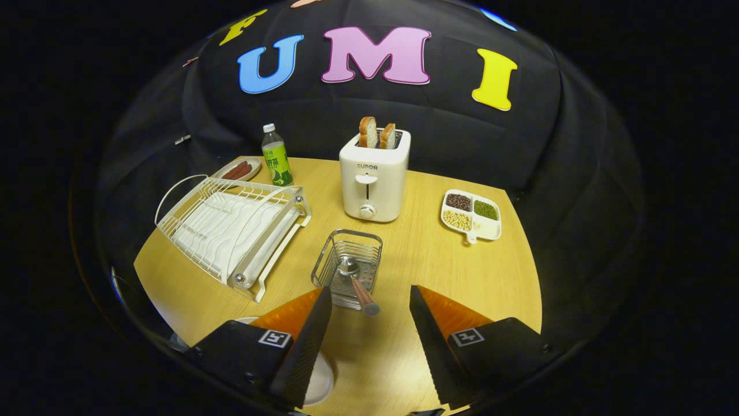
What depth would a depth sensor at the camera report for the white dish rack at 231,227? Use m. approx. 0.341m
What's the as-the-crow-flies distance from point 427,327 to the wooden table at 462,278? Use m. approx. 0.234m
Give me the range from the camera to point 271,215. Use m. approx. 0.377m
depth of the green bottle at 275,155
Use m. approx. 0.392m
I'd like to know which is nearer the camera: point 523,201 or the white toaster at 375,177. the white toaster at 375,177
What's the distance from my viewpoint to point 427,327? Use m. approx. 0.088m
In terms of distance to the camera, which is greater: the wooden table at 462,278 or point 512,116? point 512,116
